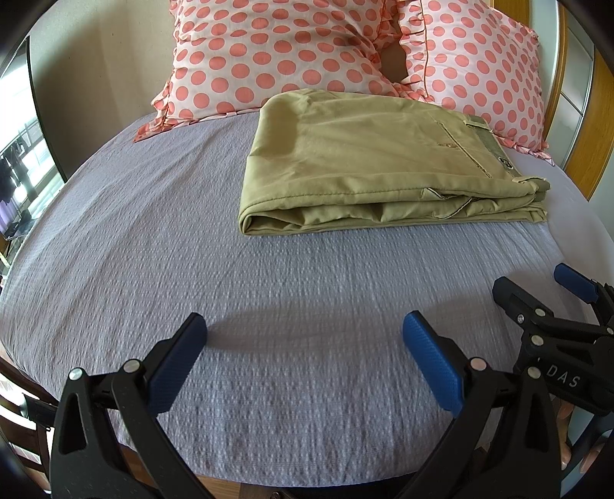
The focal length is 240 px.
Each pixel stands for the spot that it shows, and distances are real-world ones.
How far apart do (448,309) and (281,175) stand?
13.3 cm

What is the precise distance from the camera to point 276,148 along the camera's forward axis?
19.1 centimetres

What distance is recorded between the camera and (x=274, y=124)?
21.8 cm

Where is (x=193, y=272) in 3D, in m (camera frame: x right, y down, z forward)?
(-0.069, 0.013, 0.132)

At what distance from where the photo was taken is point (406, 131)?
22.2 cm

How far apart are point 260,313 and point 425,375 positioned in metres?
0.085

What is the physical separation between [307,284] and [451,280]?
0.298 feet

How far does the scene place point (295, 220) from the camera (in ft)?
0.466

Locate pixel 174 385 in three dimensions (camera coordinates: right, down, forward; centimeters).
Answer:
(-5.1, 5.2, 6.9)

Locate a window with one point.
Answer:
(19,165)

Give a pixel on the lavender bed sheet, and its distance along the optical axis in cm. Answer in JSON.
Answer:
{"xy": [154, 238], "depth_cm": 14.8}

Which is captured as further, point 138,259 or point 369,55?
point 369,55

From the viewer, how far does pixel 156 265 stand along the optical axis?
0.134 m

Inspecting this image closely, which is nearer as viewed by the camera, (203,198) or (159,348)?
(159,348)

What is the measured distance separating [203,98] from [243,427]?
0.408 meters

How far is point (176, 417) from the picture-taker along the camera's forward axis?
0.079 m

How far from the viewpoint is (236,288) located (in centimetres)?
12.6

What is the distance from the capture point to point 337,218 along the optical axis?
0.464 feet

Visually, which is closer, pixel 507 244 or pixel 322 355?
pixel 322 355
